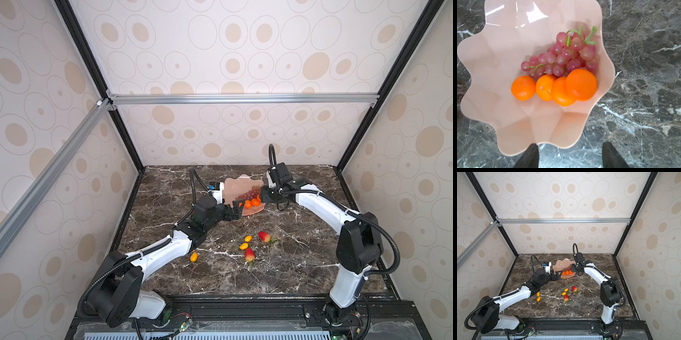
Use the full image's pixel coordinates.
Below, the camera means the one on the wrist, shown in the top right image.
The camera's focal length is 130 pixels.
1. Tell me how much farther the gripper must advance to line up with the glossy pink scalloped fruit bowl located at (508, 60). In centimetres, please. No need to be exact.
18 centimetres from the fingertips.
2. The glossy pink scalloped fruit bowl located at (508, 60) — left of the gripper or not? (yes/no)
Yes.
